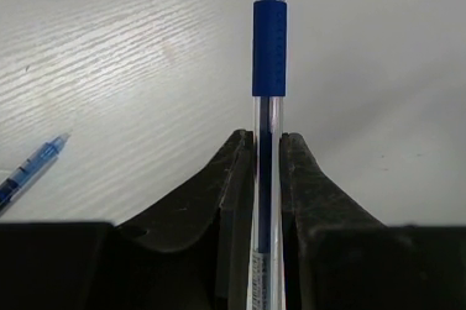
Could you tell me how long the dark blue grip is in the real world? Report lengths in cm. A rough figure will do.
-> 3 cm
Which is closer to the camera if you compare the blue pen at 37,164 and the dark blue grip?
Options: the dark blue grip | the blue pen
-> the dark blue grip
